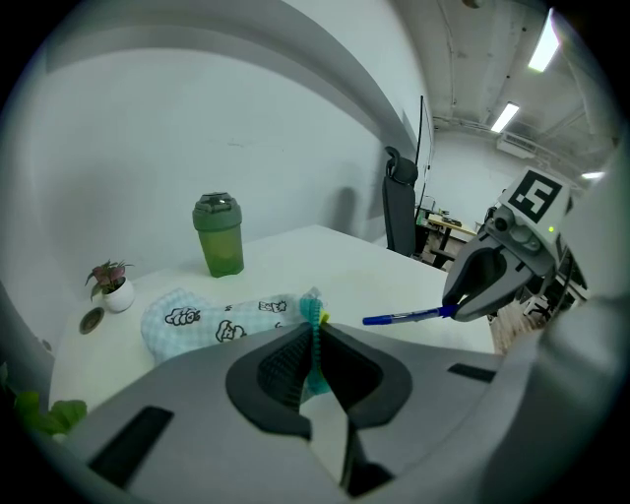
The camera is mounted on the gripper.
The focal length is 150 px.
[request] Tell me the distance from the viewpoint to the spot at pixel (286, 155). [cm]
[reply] 49.1 centimeters
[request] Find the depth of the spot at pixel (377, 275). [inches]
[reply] 12.5 inches
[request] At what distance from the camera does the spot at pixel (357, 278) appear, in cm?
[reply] 30.4 centimeters
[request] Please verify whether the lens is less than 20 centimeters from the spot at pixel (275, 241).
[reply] no
